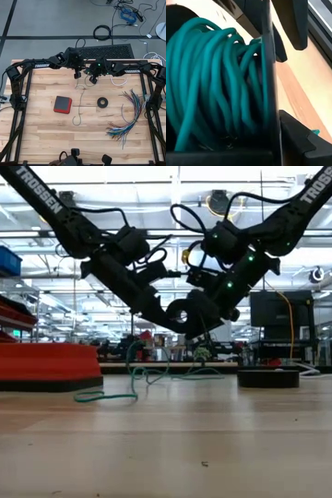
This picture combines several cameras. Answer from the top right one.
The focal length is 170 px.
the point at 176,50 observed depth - 8.3 cm
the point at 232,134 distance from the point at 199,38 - 5.1 cm
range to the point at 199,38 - 8.7 cm
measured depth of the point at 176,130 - 7.9 cm
